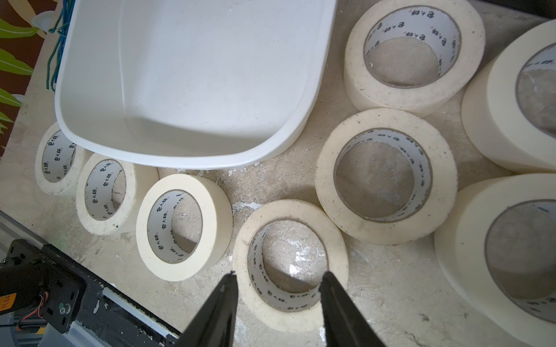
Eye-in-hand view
Prompt: How should I move, left or right, to get my gripper in line with the roll at pixel (444, 24)?
Response: Right.

Prompt: tell me up or down in the wrist image to point at the roll at pixel (444, 24)
Response: Up.

Prompt: Along the gripper's axis, how far is the roll at pixel (444, 24) ahead of the jaws (m)?
Response: 0.162 m.

